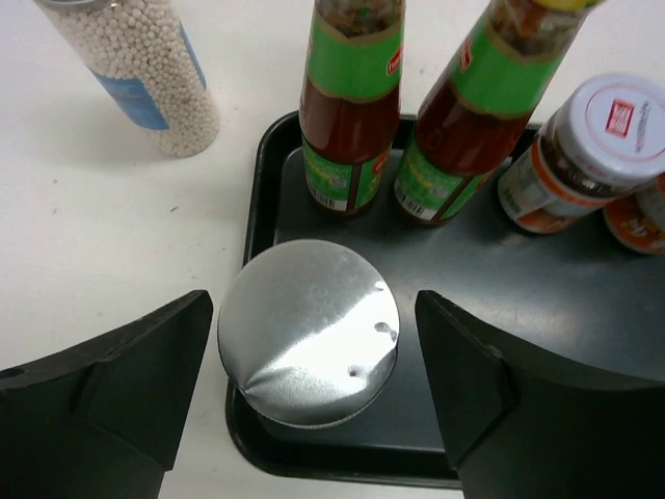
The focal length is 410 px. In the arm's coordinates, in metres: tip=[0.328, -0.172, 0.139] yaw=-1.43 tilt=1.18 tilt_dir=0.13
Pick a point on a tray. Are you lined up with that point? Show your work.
Tray: pixel (568, 291)
Spot straight below the gripper: (312, 300)
Offset right in the picture ≈ 0.180 m
Offset up in the picture ≈ 0.031 m
Picture right, in the arm's axes = (cos(yaw), sin(yaw)) = (cos(-1.43), sin(-1.43)) = (0.140, -0.990)
Picture up, in the arm's axes = (-sin(yaw), cos(yaw)) = (0.990, 0.140)
Move = offset right × picture right + offset up × picture up = 0.180 × (0.140, -0.990) + 0.031 × (0.990, 0.140) = (0.056, -0.174) m
Goal = tip + move = (0.328, -0.172) + (0.056, -0.174) = (0.384, -0.346) m
Length of the move = √(0.056² + (-0.174)²) = 0.183 m
Lined up (within 0.02 m)? 0.183 ≥ 0.02, so no
